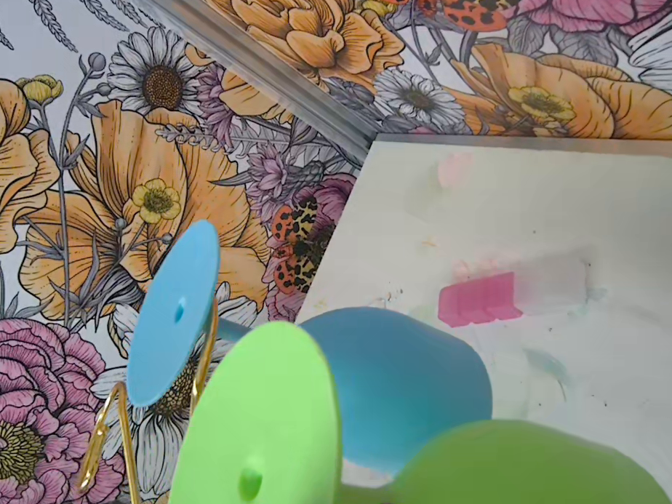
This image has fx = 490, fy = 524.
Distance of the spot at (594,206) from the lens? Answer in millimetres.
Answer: 443 mm
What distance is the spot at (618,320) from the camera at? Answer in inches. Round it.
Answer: 16 in
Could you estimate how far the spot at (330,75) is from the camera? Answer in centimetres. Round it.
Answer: 65 cm
